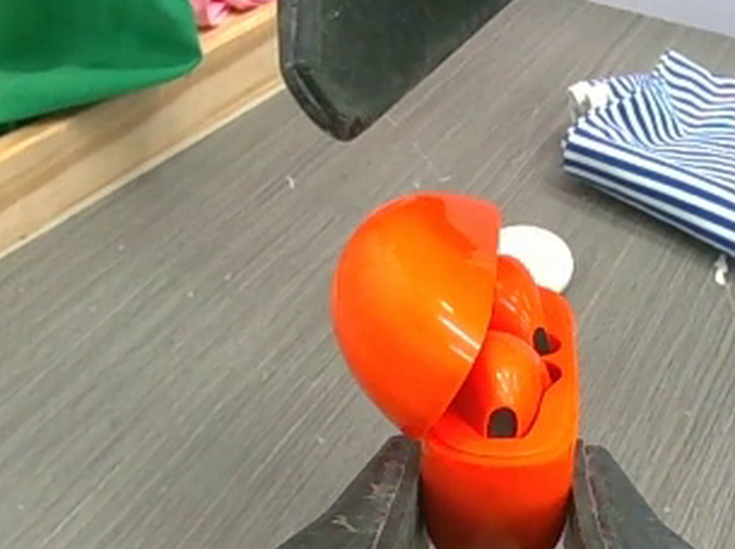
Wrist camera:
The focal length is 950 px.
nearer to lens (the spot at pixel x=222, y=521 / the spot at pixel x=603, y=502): the spot at pixel x=603, y=502
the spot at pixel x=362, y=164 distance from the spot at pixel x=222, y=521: 26.1 cm
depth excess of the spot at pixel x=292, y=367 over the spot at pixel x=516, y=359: 32.2 cm
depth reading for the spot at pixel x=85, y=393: 43.3 cm
